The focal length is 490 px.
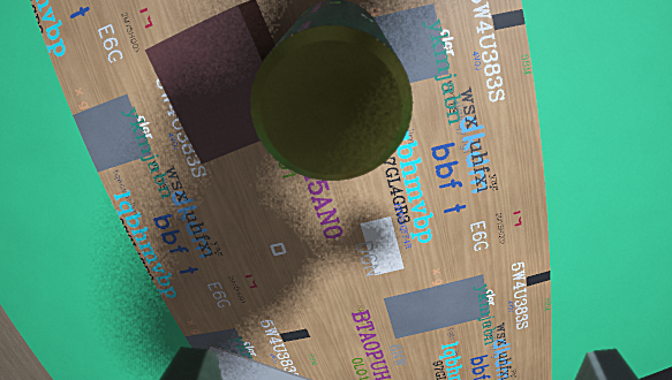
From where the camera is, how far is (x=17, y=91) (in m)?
0.284

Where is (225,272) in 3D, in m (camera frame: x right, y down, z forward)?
(-0.080, 0.059, 0.344)

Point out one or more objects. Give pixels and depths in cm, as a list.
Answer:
- can [332, 95]: 15.0 cm
- block [214, 77]: 23.3 cm

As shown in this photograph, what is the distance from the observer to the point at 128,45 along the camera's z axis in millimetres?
272

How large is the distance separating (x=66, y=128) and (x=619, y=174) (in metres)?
0.387

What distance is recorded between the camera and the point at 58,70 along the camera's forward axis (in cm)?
27.8

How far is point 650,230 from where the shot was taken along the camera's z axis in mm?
327

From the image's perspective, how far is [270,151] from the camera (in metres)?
0.162

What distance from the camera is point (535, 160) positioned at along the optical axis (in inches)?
11.92

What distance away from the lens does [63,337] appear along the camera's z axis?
38.2 centimetres

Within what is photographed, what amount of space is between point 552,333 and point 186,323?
0.993 ft

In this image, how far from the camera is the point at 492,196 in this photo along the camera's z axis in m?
0.315

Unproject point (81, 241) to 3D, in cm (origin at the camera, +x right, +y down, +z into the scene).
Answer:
(-19.4, 3.9, 33.5)
